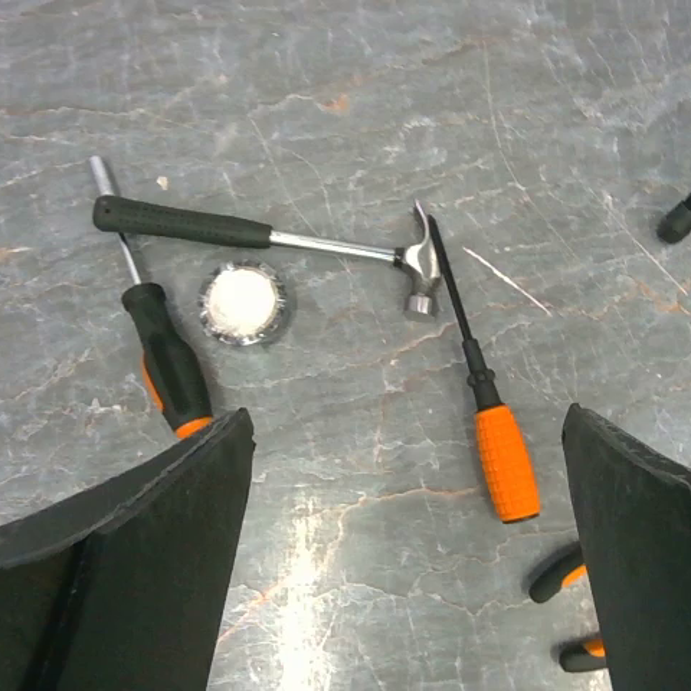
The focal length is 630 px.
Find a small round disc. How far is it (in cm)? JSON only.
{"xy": [245, 303], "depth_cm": 36.5}
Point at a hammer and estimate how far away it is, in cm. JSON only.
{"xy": [258, 236], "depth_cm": 37.5}
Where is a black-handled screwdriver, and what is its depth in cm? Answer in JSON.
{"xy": [166, 366], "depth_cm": 34.5}
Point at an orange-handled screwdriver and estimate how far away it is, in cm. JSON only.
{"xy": [493, 432], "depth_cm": 34.6}
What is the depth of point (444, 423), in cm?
36.9
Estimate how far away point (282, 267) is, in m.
0.391
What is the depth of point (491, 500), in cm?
34.5
